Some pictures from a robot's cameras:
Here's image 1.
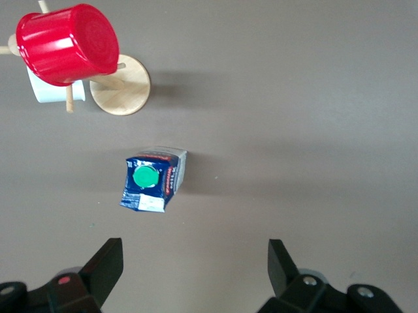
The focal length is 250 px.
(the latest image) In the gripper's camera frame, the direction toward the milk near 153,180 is up.
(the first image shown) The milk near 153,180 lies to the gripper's left.
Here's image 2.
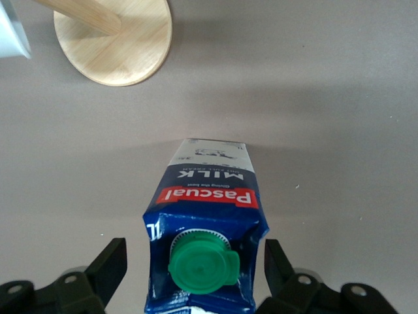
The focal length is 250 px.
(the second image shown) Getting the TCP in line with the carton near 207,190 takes 1 cm right and 4 cm up.
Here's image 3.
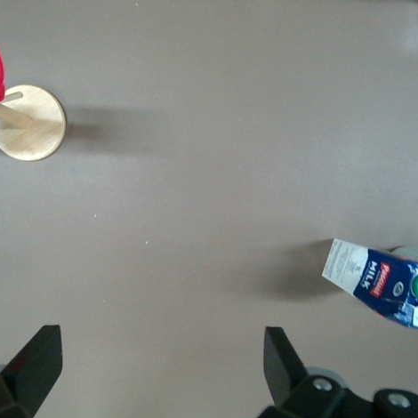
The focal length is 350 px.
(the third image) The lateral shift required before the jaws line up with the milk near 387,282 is 27 cm right.
